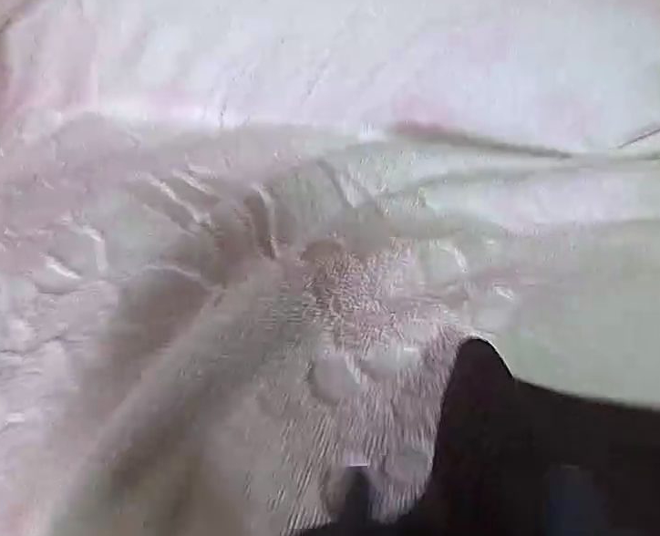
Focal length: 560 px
Point to the bedspread.

(281,77)

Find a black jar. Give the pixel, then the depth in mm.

No black jar in this image.

